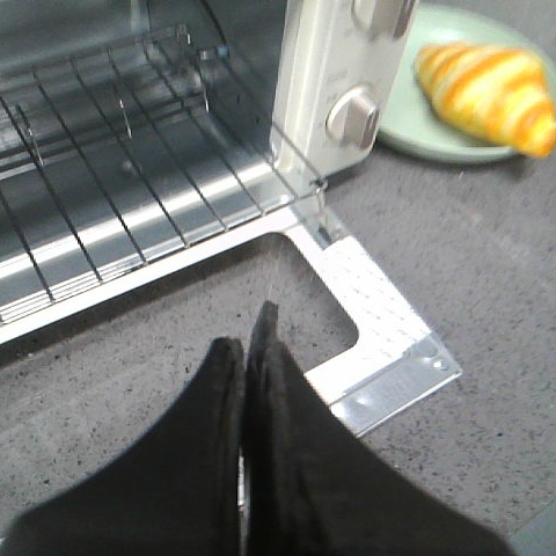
the bread width estimate:
2.8 inches.
length of the bread:
3.9 inches.
